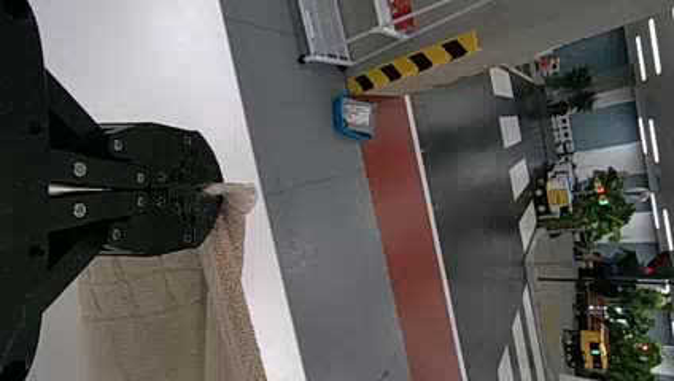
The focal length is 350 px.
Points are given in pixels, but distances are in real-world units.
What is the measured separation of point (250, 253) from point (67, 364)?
0.707 ft

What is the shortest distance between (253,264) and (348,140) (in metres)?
1.72

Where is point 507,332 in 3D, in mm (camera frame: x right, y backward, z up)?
(2206, -4415, -1860)

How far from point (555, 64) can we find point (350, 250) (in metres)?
13.55

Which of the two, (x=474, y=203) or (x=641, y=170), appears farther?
(x=641, y=170)

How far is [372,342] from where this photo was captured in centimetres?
202.1

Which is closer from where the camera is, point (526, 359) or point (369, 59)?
point (369, 59)

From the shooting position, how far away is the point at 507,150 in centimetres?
610.2

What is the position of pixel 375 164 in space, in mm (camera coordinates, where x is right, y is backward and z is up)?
(263, -2342, 168)

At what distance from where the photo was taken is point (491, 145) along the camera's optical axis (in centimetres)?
521.5

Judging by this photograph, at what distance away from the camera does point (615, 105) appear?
1173.7cm

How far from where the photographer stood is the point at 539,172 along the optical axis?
9102 millimetres

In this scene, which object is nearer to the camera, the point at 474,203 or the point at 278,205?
the point at 278,205

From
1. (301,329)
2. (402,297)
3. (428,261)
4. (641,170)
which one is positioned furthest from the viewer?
(641,170)

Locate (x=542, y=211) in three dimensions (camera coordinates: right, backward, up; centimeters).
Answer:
(466.6, -775.9, -52.0)

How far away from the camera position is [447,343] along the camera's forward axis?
9.467 feet

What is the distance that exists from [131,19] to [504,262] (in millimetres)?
5251

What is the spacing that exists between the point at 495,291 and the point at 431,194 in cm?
206.1

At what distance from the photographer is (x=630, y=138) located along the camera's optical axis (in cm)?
1175.9

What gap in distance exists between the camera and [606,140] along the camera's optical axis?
39.675 ft

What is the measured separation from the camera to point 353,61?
6.887ft

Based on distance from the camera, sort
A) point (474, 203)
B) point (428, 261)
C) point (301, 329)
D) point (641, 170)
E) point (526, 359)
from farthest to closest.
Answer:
point (641, 170)
point (526, 359)
point (474, 203)
point (428, 261)
point (301, 329)

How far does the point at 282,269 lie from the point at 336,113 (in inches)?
37.37
